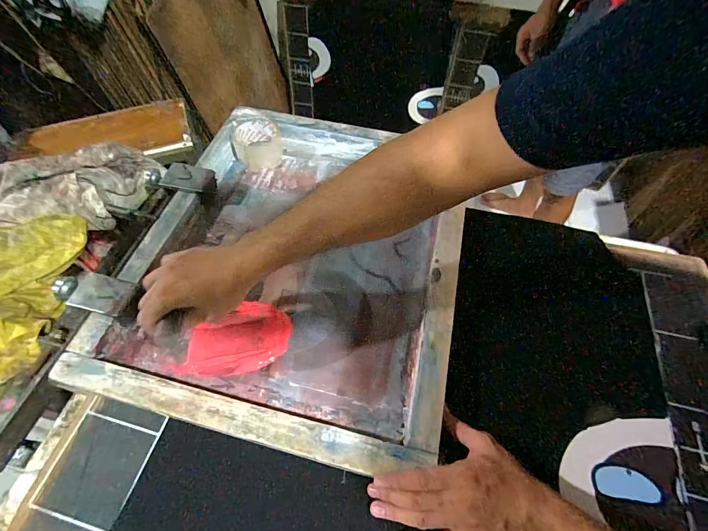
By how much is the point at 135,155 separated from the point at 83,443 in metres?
0.50

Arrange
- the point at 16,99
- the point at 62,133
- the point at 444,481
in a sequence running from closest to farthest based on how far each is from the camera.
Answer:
the point at 444,481
the point at 62,133
the point at 16,99

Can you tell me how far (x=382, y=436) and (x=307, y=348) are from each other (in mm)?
145

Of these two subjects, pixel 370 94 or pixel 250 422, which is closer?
pixel 250 422

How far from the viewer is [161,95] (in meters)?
1.30

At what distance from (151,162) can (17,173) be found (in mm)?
203

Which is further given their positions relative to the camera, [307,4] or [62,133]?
[307,4]

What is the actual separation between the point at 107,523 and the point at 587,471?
536 mm

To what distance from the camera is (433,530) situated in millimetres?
358

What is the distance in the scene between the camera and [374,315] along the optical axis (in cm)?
50.5

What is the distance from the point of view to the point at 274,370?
1.499 ft

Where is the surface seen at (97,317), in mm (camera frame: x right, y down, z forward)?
(-337, 69, 453)

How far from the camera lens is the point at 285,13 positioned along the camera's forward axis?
1.42 meters

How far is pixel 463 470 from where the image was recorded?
36.3 cm

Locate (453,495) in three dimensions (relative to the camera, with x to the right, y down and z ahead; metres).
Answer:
(0.100, 0.232, 0.355)

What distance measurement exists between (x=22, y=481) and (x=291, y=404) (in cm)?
31.5

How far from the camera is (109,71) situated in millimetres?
1157

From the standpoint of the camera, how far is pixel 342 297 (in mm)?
520

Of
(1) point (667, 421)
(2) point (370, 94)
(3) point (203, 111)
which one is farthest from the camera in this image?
(2) point (370, 94)

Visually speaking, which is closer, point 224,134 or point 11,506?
point 11,506

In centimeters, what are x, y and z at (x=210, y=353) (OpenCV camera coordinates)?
(-19.3, 11.8, 46.6)

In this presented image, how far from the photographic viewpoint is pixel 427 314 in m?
0.48

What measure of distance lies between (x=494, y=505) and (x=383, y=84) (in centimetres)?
191.2
